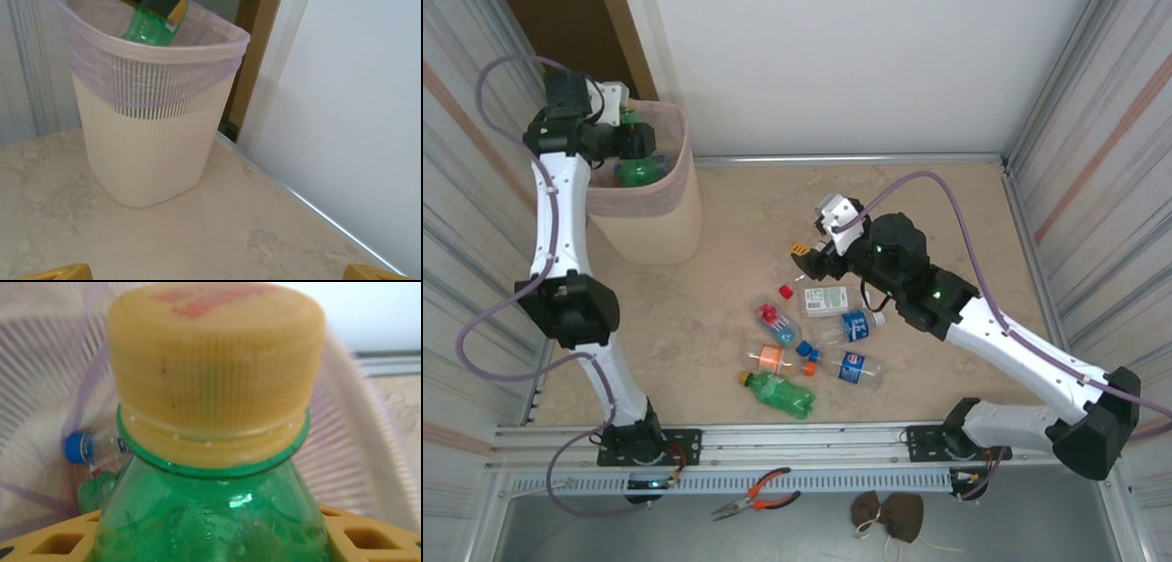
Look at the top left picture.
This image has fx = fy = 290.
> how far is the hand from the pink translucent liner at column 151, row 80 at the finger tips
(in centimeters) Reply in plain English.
Measured from the fingertips, the pink translucent liner at column 151, row 80 is 31.2 cm away.
